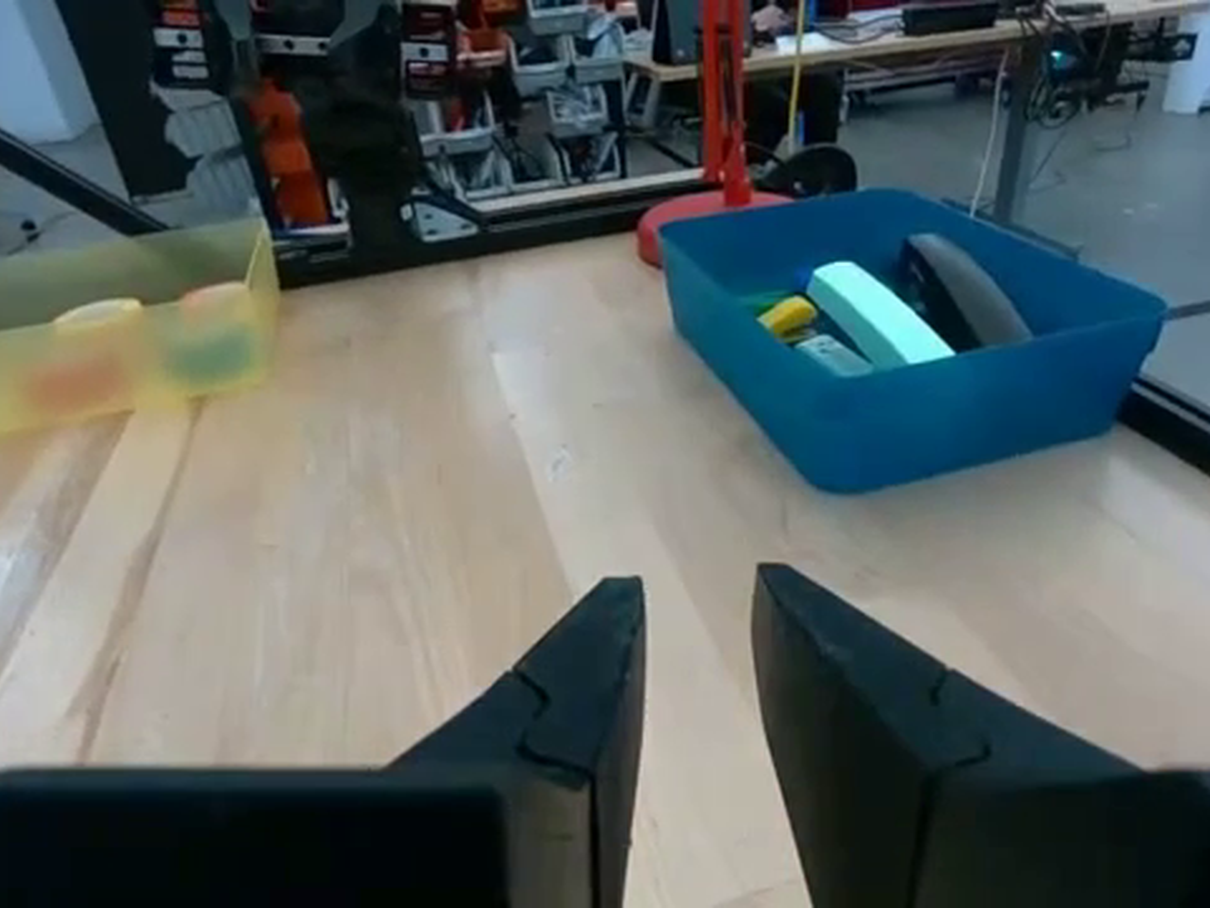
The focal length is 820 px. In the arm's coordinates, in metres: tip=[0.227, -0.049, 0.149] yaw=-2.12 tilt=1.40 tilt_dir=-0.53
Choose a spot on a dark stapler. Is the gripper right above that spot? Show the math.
Dark stapler: at (966, 288)
Going straight down, the gripper lands: below the picture
Offset right in the picture ≈ 0.175 m
Offset up in the picture ≈ 0.353 m
Picture right, in the arm's axes = (cos(yaw), sin(yaw)) = (cos(-2.12), sin(-2.12)) = (-0.522, -0.853)
Picture up, in the arm's axes = (-sin(yaw), cos(yaw)) = (0.853, -0.522)
Move = offset right · picture right + offset up · picture up = 0.175 · (-0.522, -0.853) + 0.353 · (0.853, -0.522) = (0.210, -0.334) m
Target = tip + move = (0.227, -0.049) + (0.210, -0.334) = (0.437, -0.383) m
Length of the move = √(0.210² + (-0.334)²) = 0.395 m
Lined up (within 0.02 m)? 0.395 ≥ 0.02, so no
